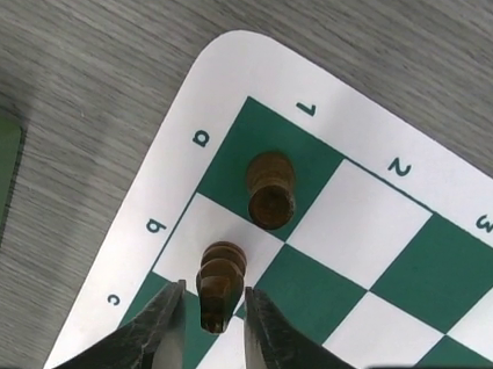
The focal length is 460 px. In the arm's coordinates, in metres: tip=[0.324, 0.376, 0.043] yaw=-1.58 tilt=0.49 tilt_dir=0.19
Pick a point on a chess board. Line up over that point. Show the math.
Chess board: at (408, 260)
Spot straight below the gripper: (212, 296)
Offset right in the picture: about 0.068 m
Offset up in the picture: about 0.007 m
Picture right, in the arm's axes = (cos(yaw), sin(yaw)) = (cos(-1.58), sin(-1.58)) = (-0.009, -1.000)
Picture up, in the arm's axes = (-sin(yaw), cos(yaw)) = (1.000, -0.009)
Move = offset right * picture right + offset up * picture up = 0.068 * (-0.009, -1.000) + 0.007 * (1.000, -0.009) = (0.006, -0.068) m
Target = tip + move = (0.324, 0.376) + (0.006, -0.068) = (0.330, 0.308) m
Distance to move = sqrt(0.006^2 + (-0.068)^2) = 0.068 m
Lined up before the move (within 0.02 m)? 0.068 >= 0.02, so no
